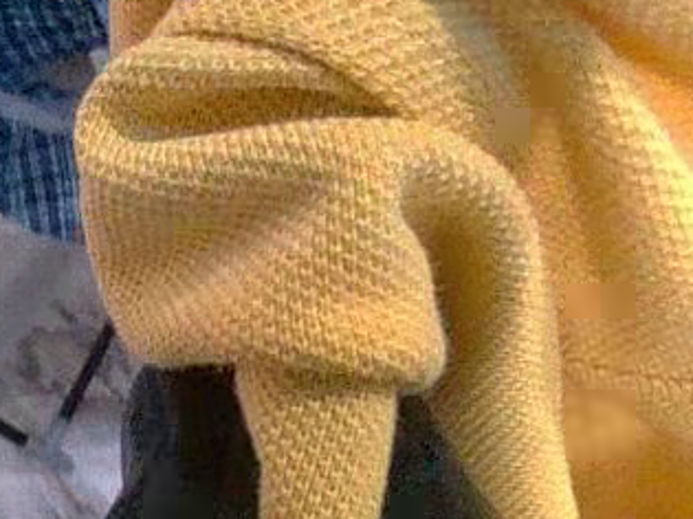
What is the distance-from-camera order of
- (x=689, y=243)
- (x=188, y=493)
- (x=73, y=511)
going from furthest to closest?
(x=73, y=511) → (x=689, y=243) → (x=188, y=493)

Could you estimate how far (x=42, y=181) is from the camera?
612 millimetres

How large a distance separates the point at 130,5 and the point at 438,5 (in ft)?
0.094

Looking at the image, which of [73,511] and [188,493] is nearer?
[188,493]

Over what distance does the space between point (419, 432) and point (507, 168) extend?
24 mm

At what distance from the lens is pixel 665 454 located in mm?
102

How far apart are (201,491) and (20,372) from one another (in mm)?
1123

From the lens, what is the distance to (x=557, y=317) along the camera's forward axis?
9.1 centimetres

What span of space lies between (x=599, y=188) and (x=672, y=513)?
50mm

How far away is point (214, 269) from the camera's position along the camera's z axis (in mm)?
66

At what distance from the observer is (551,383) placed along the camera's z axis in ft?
0.286

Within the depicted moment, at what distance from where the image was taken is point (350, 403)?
0.062m

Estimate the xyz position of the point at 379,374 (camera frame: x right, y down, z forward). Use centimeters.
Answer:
(0.2, 0.8, 6.2)

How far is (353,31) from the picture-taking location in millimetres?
68

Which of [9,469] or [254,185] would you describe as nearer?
[254,185]

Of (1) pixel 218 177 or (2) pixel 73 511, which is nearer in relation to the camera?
(1) pixel 218 177

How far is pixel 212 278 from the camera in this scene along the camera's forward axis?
0.065m

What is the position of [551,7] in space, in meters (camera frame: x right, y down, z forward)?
(0.016, -0.019, 0.074)

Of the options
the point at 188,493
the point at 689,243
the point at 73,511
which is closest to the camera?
the point at 188,493

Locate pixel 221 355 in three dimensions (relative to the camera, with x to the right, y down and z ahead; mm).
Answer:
(-9, 7, 65)

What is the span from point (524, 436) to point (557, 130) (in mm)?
27

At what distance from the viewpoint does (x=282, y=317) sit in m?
0.062
